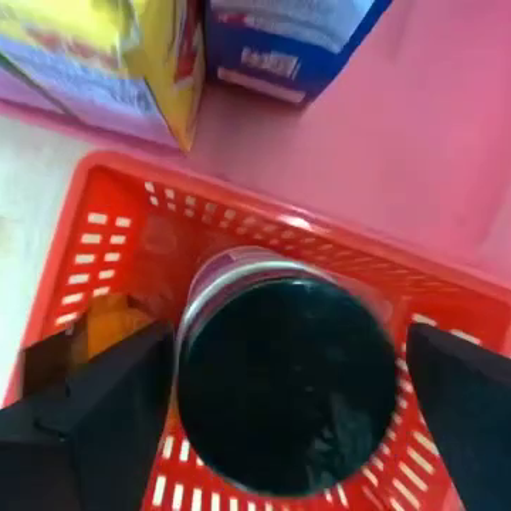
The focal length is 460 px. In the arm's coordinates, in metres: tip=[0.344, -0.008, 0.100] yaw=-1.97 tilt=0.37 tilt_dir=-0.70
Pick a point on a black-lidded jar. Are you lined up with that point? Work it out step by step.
Black-lidded jar: pixel (283, 372)
Going straight down, the gripper lands at: (293, 340)
Error right in the image ≈ -0.006 m
Error up in the image ≈ -0.003 m
Image right, in the arm's axes = (cos(yaw), sin(yaw)) = (cos(-1.97), sin(-1.97)) = (-0.389, -0.921)
Image up, in the arm's axes = (-sin(yaw), cos(yaw)) = (0.921, -0.389)
Move = error right × image right + error up × image up = -0.006 × (-0.389, -0.921) + (-0.003) × (0.921, -0.389) = (0.000, 0.007) m
Goal = tip + move = (0.344, -0.008) + (0.000, 0.007) = (0.344, -0.001) m
Length of the move = √(0.000² + 0.007²) = 0.007 m
Lined up (within 0.02 m)? 0.007 < 0.02, so yes
